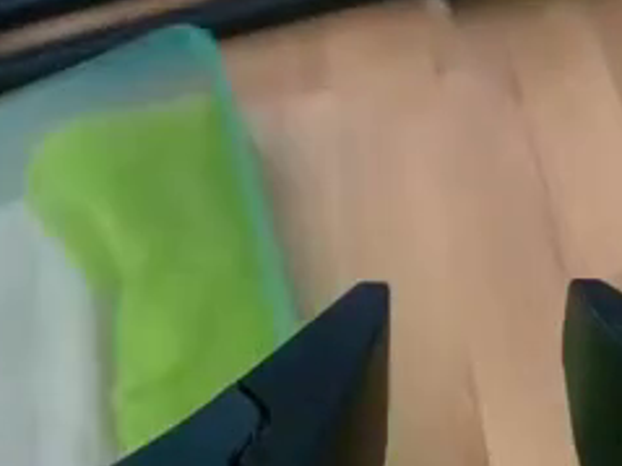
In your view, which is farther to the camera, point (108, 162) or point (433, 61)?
point (433, 61)

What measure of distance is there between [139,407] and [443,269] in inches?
5.66

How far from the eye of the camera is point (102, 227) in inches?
13.60

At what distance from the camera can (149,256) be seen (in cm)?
34.2

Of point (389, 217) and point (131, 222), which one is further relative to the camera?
point (389, 217)

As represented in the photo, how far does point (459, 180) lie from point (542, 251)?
55 mm

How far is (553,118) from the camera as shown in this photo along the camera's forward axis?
40.2cm

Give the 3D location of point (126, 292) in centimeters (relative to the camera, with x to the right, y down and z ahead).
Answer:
(-7.2, 2.3, 34.4)

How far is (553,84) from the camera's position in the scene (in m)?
0.412

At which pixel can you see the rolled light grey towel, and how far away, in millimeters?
(9, 344), 384 millimeters

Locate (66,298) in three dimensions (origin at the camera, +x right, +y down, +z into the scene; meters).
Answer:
(-0.105, 0.028, 0.384)

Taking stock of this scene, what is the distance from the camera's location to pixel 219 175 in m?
0.357

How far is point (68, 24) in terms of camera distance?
1.758ft

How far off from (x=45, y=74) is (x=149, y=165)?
18.9cm

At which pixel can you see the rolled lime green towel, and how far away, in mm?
(165, 256), 343 mm

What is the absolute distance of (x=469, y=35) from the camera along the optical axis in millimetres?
442

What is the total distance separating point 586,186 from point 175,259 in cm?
18.7

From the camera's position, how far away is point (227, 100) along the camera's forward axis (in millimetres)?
388
